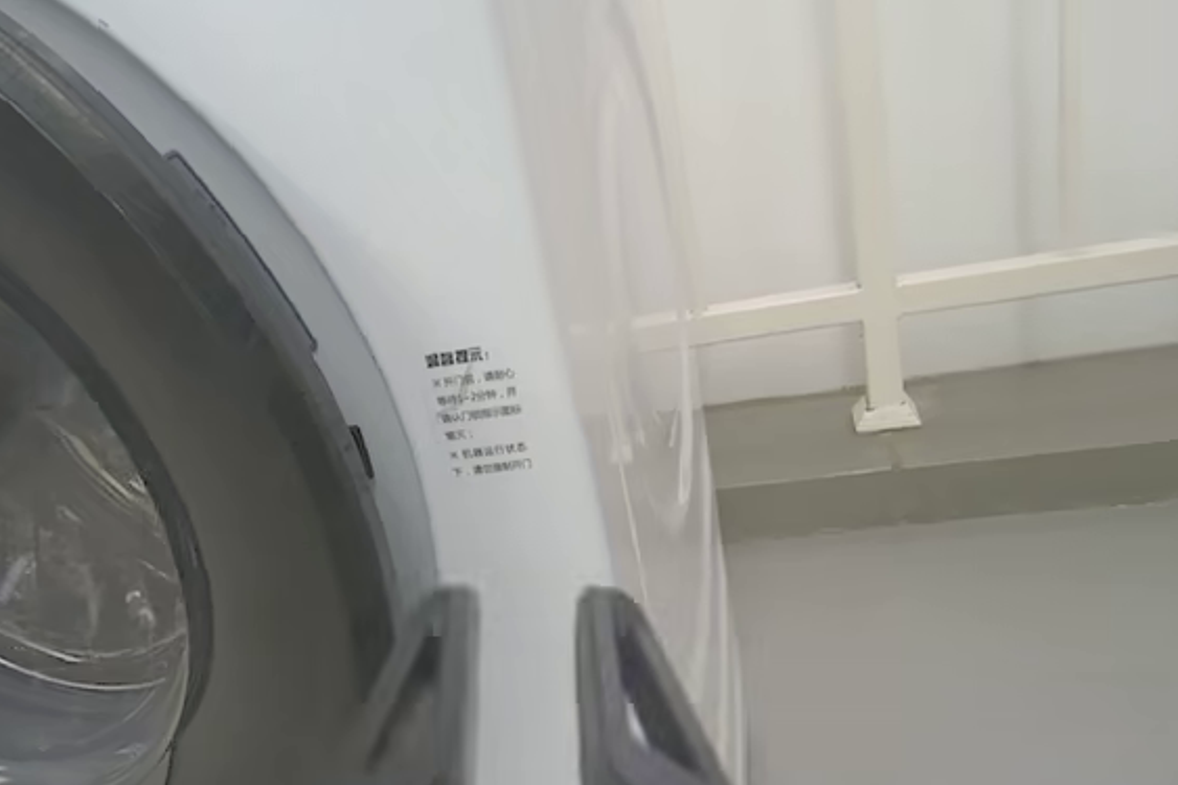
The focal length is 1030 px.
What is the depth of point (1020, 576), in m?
0.990
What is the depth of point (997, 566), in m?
1.014
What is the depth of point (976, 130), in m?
1.068
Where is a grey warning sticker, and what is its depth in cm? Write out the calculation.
Location: (476, 386)
Edges: (467, 345), (491, 475)
Apparent size = sqrt((491 - 467)^2 + (475 - 345)^2) = 132 px
Physical size: about 4.6 cm
Depth = focal length * physical size / apparent size = 1030 * 4.6 / 132 = 35.9 cm
